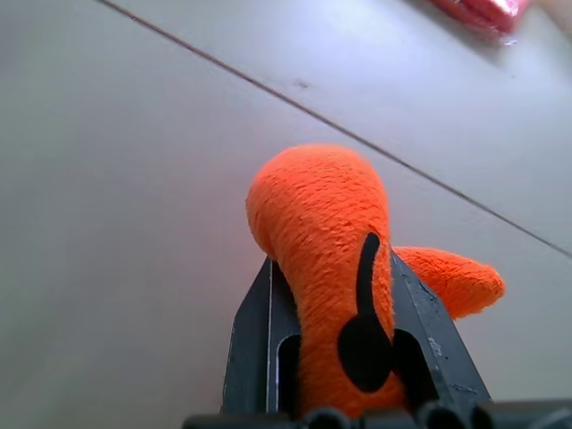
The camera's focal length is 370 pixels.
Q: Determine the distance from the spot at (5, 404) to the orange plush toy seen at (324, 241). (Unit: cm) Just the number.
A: 8.7
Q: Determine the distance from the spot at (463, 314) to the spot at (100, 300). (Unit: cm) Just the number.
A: 10.5
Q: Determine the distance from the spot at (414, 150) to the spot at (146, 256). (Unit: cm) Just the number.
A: 14.6
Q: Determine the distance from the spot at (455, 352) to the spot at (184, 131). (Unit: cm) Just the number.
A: 11.4
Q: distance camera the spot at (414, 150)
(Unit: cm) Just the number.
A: 19.4
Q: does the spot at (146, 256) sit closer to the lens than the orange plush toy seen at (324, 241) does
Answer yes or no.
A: no
